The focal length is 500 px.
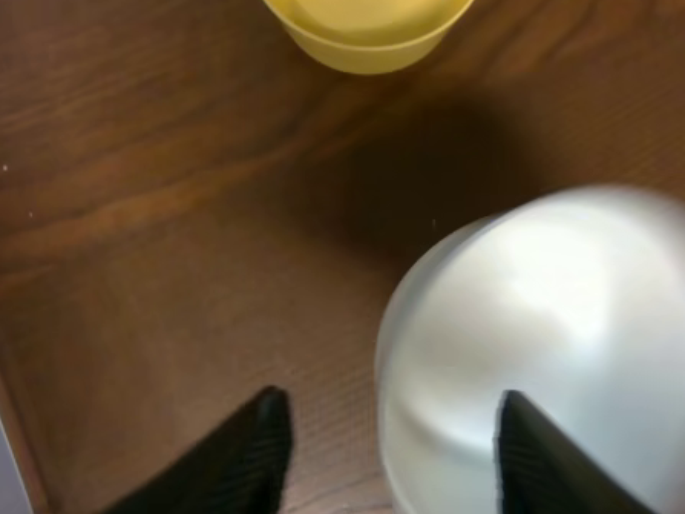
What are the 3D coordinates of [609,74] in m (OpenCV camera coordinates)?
(0.152, -0.104, 0.268)

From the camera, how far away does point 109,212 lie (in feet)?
0.878

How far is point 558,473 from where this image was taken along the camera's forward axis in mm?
61

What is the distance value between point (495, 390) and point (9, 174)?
268 mm

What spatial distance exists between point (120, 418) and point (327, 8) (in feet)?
0.790

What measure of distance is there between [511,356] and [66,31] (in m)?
0.291

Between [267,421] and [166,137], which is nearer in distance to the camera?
[267,421]

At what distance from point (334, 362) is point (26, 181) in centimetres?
18.6

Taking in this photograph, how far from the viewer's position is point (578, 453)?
0.066 meters

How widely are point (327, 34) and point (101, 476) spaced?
0.829 ft

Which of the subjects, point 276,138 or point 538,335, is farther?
point 276,138

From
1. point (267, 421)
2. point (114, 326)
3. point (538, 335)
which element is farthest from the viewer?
point (114, 326)

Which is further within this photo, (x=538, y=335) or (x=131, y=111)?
(x=131, y=111)

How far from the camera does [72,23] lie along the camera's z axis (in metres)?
0.285

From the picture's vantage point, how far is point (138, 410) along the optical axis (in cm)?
25.2

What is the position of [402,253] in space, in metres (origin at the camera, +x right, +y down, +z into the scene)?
(0.032, -0.002, 0.258)

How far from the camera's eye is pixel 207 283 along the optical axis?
0.260 m

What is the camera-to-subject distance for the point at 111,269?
263 millimetres

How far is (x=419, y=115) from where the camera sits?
26.9 centimetres

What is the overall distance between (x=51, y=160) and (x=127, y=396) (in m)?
0.130

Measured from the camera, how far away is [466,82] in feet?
0.889

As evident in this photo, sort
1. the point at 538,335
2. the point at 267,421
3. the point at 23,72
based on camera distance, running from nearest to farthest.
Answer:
1. the point at 267,421
2. the point at 538,335
3. the point at 23,72

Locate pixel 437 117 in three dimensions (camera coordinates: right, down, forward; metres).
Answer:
(0.053, -0.077, 0.268)
